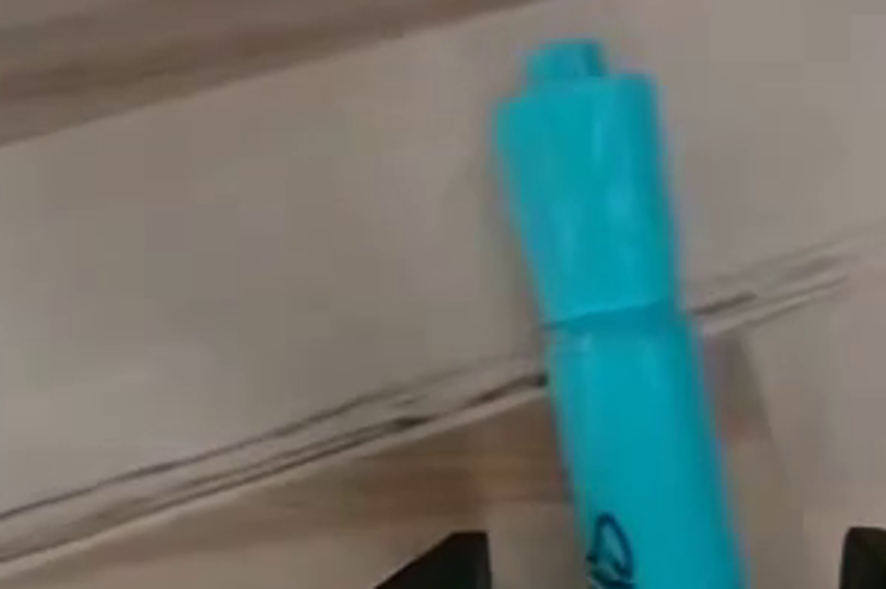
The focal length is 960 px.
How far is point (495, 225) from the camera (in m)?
0.116
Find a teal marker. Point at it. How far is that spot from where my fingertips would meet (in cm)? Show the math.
Where the fingertips would meet: at (679, 567), depth ≈ 10.9 cm
Teal marker: at (643, 581), depth ≈ 10.4 cm
Forward = object depth - fingertip depth = 10.4 - 10.9 = -0.5 cm
Right of the fingertips ≈ -0.4 cm
Down from the fingertips ≈ 0.1 cm
Straight-line distance = sqrt(forward^2 + right^2 + down^2) = sqrt((-0.5)^2 + (-0.4)^2 + 0.1^2) = 0.6 cm
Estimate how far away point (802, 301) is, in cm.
12.3
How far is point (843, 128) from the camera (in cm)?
12.4
